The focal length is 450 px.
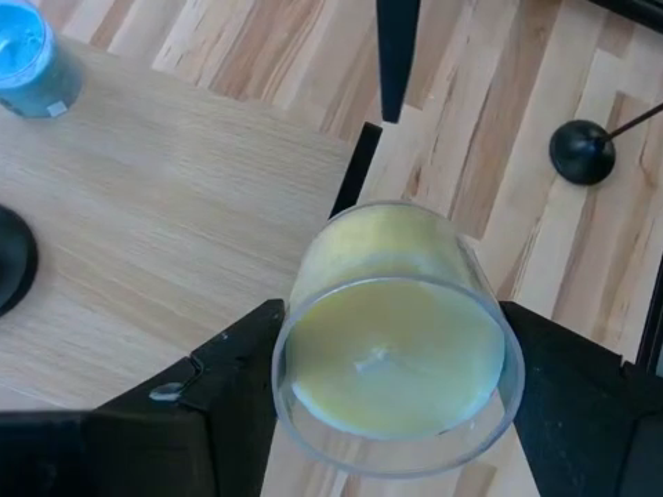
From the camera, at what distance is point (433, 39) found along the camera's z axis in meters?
0.461

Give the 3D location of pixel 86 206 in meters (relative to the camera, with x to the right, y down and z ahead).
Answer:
(-0.140, -0.024, 0.259)

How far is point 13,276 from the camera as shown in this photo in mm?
241

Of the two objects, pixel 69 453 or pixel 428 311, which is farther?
pixel 428 311

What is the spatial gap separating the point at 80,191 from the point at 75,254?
0.121 ft

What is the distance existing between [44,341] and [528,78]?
48.1cm

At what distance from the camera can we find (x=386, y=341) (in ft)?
0.289

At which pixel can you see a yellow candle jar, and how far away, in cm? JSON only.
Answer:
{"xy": [394, 338], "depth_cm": 8.8}

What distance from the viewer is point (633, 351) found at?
1.378ft

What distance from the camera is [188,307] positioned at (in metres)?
0.254

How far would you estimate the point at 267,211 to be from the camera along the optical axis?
0.267m

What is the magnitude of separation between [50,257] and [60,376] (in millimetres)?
65

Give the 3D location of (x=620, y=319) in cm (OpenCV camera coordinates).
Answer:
(28.4, 7.0, 42.5)

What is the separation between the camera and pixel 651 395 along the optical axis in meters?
0.061

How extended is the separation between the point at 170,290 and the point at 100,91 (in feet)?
0.418

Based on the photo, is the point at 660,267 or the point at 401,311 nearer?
the point at 401,311

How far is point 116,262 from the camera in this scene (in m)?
0.255

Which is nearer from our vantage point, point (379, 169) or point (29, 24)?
point (29, 24)
